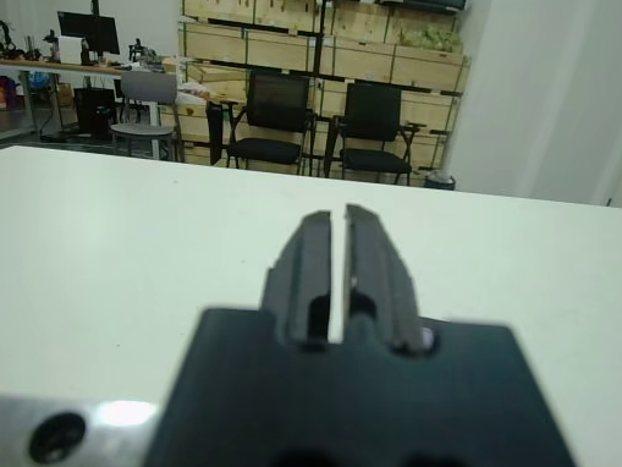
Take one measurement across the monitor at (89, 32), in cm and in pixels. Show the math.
True size ≈ 45.9 cm
Edge pixels: (62, 29), (116, 36)
Apparent size = √((116 - 62)² + (36 - 29)²) = 54 px
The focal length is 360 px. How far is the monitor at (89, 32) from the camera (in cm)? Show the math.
Distance = focal length · true size / apparent size = 360 · 45.9 / 54 = 306.0 cm
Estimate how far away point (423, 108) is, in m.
2.819
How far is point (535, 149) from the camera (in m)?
2.743
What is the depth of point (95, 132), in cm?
332.3
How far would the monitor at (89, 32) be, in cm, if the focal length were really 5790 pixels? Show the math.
Distance = focal length · true size / apparent size = 5790 · 45.9 / 54 = 4921.5 cm
